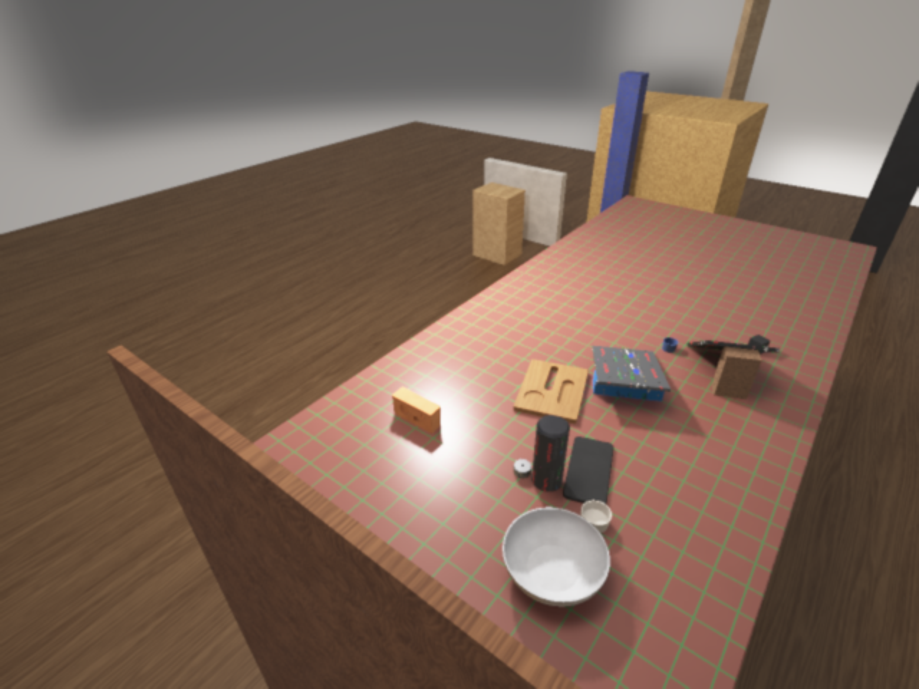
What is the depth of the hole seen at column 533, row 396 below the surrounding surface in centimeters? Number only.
0.4

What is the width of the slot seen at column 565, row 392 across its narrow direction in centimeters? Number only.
2.6

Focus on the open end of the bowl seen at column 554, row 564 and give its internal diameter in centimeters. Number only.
14.7

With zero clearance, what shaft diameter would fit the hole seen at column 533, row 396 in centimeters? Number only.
4.2

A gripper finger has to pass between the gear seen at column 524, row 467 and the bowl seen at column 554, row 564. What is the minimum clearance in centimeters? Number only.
9.9

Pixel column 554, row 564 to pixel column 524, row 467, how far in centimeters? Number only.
18.0

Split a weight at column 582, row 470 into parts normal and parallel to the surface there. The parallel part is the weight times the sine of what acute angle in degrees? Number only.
0

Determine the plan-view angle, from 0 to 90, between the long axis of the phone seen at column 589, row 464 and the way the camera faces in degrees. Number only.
19

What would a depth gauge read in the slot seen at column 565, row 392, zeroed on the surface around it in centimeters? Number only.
0.8

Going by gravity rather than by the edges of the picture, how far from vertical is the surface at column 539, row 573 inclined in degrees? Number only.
89

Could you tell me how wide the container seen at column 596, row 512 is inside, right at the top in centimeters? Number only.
4.4

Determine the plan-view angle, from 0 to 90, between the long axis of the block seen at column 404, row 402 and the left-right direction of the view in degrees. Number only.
36

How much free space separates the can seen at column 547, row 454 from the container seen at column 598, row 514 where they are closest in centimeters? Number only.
5.7

